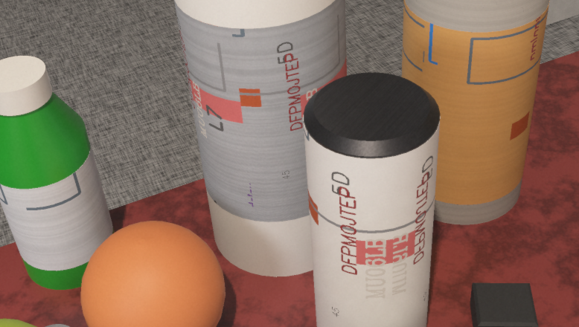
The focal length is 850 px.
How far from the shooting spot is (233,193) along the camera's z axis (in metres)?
0.412

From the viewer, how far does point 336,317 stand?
14.90 inches

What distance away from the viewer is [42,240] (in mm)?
421

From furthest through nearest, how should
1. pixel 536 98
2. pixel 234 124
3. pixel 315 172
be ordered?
1. pixel 536 98
2. pixel 234 124
3. pixel 315 172

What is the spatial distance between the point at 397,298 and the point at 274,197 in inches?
3.17

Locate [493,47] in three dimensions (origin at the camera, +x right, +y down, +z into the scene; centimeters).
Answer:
(9.4, -5.3, 39.0)

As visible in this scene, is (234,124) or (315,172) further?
(234,124)

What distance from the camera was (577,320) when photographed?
16.10 inches

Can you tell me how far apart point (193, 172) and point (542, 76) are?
95.2 centimetres

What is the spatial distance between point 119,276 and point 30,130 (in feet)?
0.268

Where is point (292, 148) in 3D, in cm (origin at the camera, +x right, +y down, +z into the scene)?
(0.2, -0.7, 38.9)

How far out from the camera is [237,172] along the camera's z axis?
15.78 inches

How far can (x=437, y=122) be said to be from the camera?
0.323 m

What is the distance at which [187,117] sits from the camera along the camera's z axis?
1.575 metres

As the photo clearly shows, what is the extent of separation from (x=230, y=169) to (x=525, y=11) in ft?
0.503

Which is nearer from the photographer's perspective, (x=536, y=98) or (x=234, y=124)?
(x=234, y=124)

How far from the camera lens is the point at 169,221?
48.0 centimetres

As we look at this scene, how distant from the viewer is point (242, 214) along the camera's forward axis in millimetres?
418

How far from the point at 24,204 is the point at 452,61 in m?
0.216

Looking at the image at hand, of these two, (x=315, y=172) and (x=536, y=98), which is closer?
(x=315, y=172)

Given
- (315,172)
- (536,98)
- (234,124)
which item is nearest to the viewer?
(315,172)

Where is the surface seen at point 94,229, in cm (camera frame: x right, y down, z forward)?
(-10.0, 3.4, 43.2)

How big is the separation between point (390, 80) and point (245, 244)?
5.31 inches
